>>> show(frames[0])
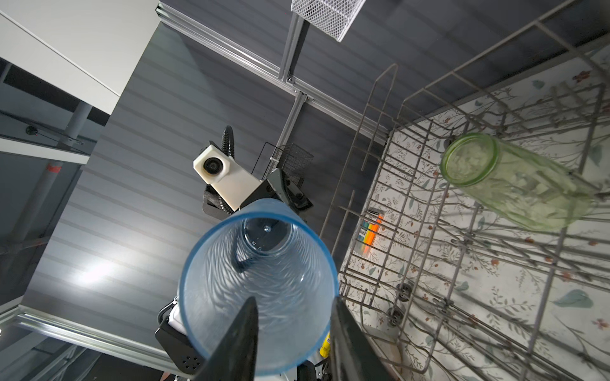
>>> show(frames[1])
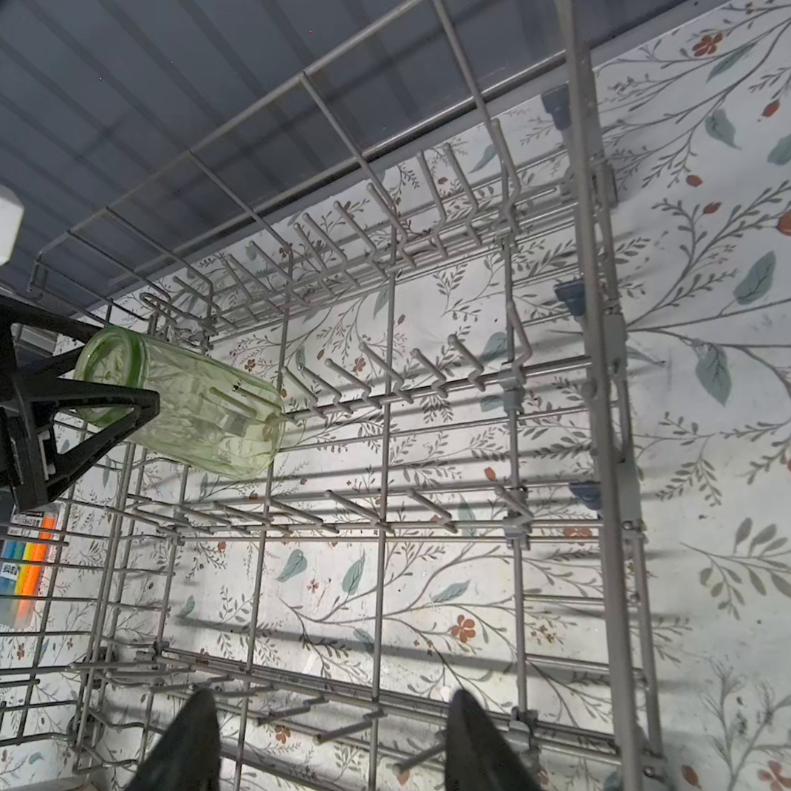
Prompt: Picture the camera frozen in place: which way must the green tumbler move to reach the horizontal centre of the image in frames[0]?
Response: Left.

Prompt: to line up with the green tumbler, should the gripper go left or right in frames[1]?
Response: Left.

